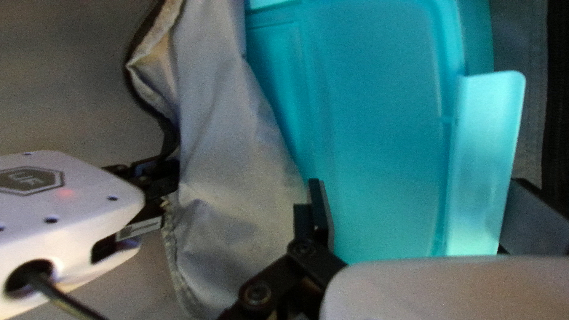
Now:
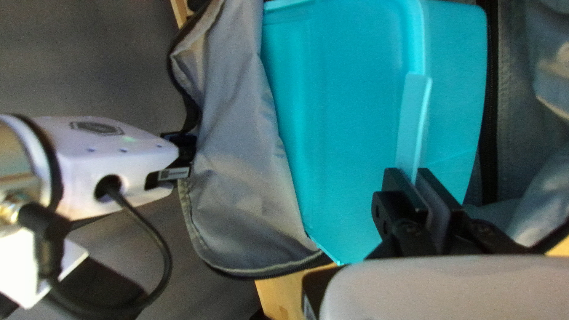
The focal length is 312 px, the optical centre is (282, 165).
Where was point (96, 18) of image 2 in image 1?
[81, 18]
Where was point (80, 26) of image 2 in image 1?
[64, 28]
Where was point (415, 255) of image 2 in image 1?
on the gripper
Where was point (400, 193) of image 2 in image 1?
on the gripper
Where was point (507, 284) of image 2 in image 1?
on the gripper
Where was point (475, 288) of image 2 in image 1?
on the gripper
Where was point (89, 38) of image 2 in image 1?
[75, 42]
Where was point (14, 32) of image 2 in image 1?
out of view
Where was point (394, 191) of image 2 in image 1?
on the gripper
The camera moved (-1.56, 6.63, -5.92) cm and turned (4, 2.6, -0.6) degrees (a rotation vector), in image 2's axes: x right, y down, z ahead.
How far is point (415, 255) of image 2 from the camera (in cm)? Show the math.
In image 1: it moves with the camera, so can't triangulate
Estimated depth ≈ 9.8 cm
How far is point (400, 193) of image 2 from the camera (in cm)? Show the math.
In image 1: it moves with the camera, so can't triangulate
Estimated depth ≈ 13.6 cm
